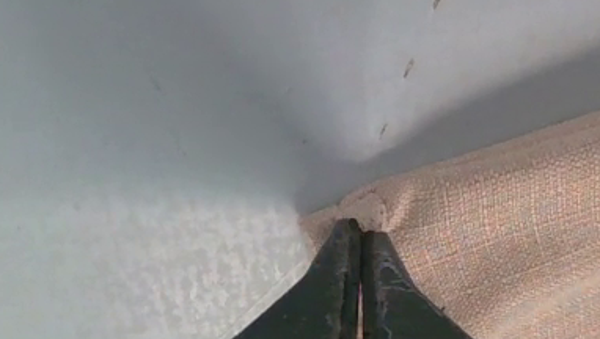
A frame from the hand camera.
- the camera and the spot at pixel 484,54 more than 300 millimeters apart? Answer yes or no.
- No
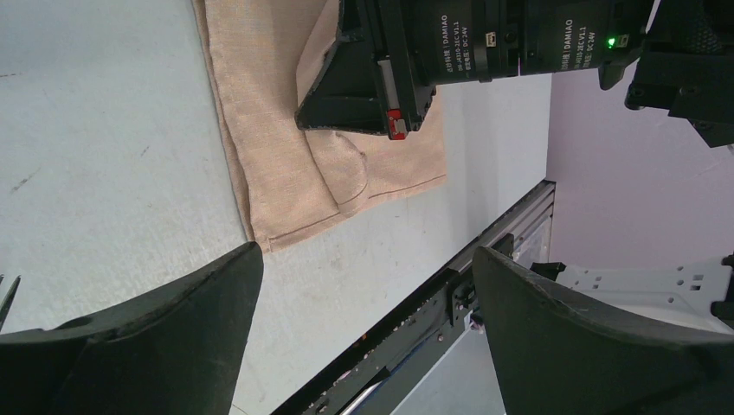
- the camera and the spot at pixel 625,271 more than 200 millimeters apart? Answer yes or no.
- Yes
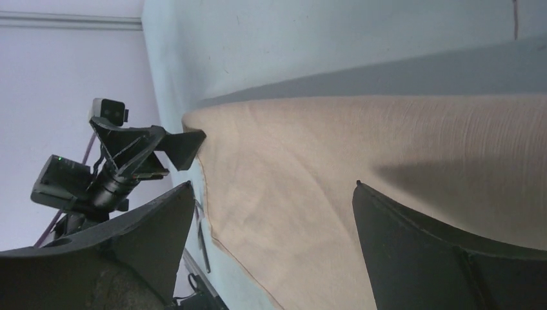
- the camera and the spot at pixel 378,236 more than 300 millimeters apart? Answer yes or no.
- No
